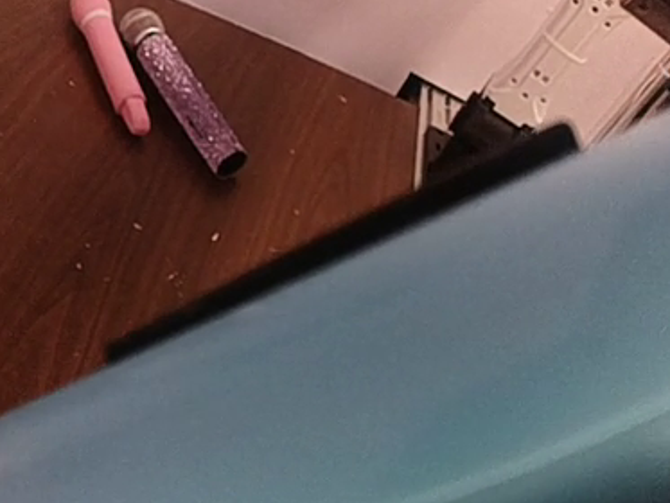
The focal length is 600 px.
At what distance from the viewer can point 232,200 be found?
1.828ft

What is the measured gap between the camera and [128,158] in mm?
533

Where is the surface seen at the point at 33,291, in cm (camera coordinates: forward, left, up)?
(41.2, 22.4, -3.0)

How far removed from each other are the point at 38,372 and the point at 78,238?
12.4 centimetres

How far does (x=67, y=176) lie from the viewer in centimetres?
49.1

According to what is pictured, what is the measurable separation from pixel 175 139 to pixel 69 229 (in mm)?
159

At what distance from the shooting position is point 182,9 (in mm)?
733

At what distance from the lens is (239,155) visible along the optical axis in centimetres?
56.3

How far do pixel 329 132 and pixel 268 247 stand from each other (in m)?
0.206

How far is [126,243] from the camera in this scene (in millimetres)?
476

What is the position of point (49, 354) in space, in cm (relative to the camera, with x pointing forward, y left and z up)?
(38.9, 20.0, -7.2)

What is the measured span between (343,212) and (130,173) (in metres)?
0.214

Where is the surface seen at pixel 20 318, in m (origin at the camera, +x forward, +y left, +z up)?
(0.394, 0.226, -0.049)

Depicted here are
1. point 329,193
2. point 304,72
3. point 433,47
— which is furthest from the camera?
point 433,47

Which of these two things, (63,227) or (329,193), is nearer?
(63,227)

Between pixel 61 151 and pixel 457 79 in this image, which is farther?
pixel 457 79

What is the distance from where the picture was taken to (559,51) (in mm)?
507

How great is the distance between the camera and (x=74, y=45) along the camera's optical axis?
602mm

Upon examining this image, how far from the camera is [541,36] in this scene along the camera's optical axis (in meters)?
0.516

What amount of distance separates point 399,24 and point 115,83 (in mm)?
420

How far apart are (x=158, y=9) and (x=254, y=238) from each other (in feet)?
1.235

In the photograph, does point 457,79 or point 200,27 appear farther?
point 457,79

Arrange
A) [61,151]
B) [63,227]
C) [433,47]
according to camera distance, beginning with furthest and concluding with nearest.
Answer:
[433,47] → [61,151] → [63,227]
